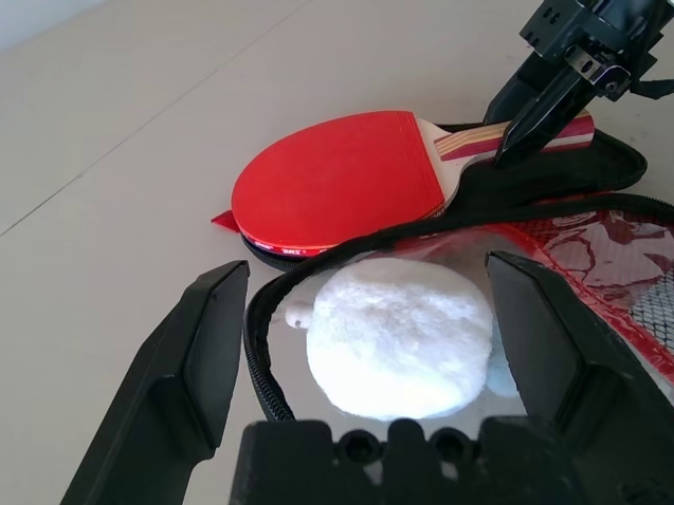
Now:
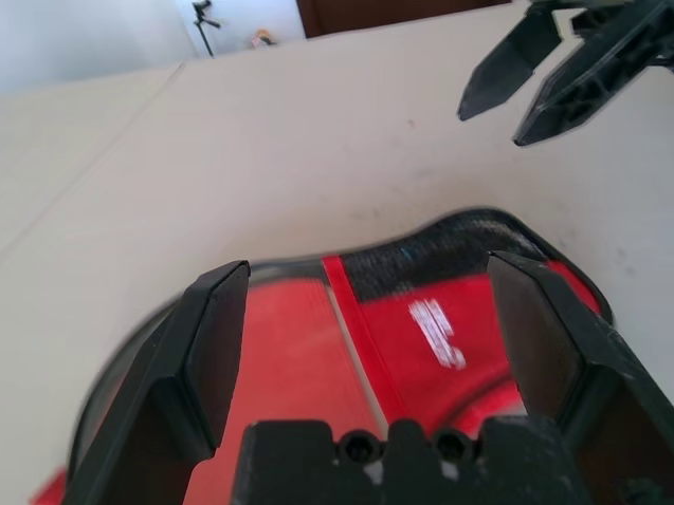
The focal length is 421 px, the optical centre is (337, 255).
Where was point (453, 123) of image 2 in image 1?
hidden
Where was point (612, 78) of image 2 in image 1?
moved
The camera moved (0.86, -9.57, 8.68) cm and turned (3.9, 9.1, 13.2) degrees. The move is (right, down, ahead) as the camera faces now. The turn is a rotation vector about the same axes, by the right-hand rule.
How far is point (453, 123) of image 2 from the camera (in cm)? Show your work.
In image 1: hidden, so can't triangulate
Depth ≈ 40.3 cm
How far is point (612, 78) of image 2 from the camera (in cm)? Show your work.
In image 1: it moved, so can't triangulate
Depth ≈ 19.1 cm
